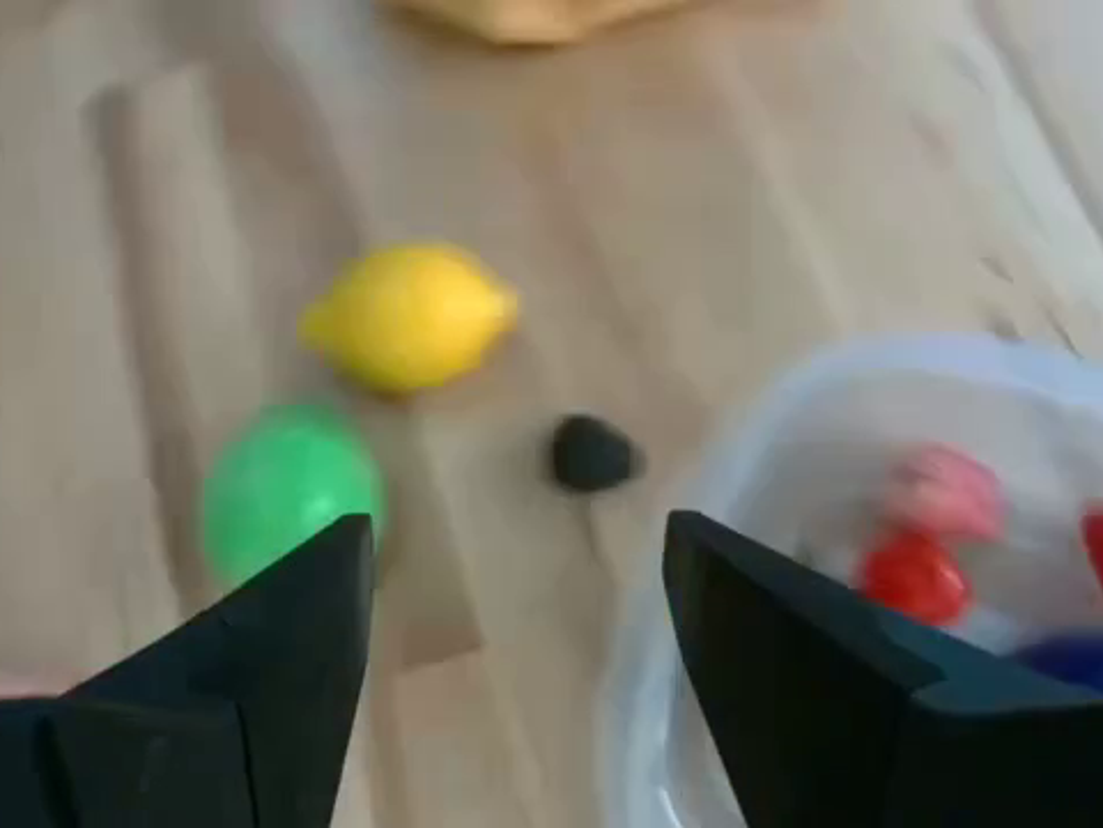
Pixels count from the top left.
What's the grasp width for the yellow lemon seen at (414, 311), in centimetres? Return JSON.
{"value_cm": 4.5}
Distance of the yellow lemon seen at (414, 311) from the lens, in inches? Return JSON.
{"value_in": 8.2}
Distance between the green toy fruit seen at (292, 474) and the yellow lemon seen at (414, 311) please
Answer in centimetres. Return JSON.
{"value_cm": 5.6}
